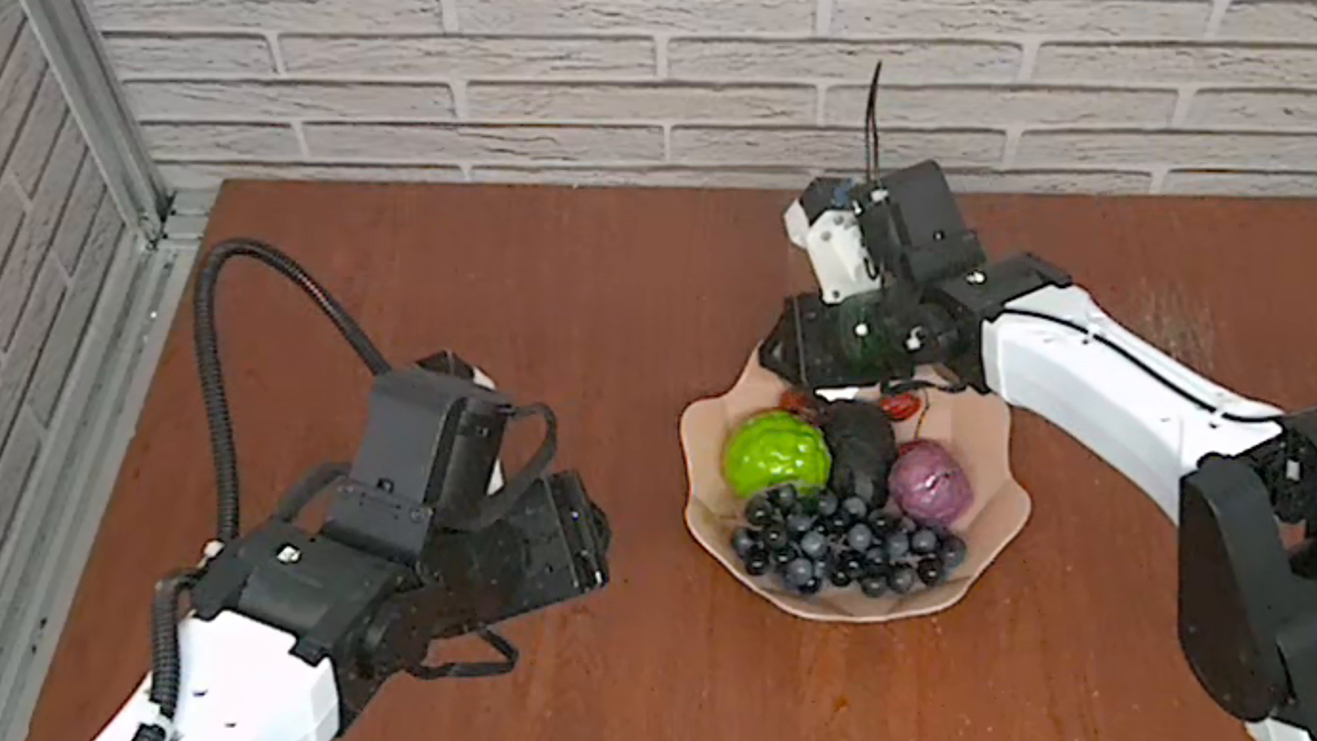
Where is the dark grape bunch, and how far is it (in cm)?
(812, 543), 91.9 cm
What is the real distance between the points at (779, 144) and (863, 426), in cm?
32.4
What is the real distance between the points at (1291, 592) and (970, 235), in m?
0.32
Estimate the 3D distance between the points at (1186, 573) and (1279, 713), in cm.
7.4
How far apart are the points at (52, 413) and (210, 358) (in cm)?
55.7
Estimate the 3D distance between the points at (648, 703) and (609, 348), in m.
0.32
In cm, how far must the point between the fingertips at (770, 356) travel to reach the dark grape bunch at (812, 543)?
17.9
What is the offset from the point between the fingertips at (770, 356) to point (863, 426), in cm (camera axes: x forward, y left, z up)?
-1.5, -6.9, -5.3
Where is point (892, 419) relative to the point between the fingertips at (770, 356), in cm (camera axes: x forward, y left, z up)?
-0.2, -9.2, -4.8
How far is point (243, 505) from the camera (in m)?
0.64
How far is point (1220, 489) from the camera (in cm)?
62.0
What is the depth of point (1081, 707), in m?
0.95
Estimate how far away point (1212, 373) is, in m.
1.14
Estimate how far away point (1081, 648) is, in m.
0.98
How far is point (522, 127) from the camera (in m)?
1.22
